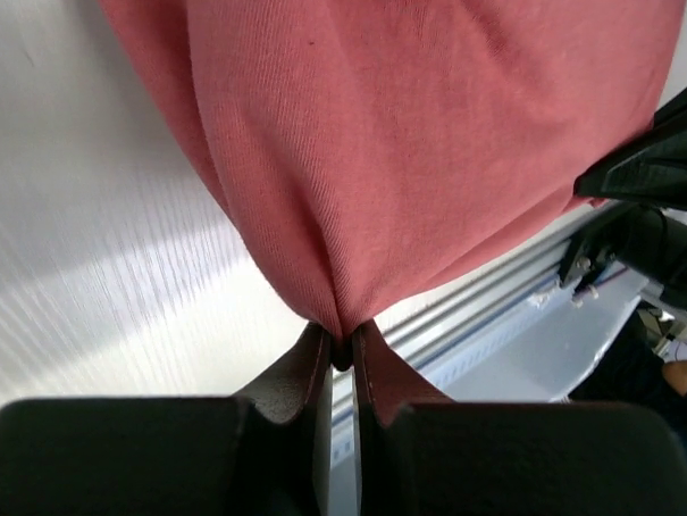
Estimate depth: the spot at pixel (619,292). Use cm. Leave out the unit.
64.6
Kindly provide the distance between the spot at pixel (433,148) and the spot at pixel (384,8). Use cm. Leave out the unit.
5.0
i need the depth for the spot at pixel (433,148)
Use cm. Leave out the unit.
16.3
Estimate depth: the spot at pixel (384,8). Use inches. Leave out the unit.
5.3
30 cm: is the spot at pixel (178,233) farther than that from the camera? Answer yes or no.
No
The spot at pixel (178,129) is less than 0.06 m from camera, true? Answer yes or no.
No
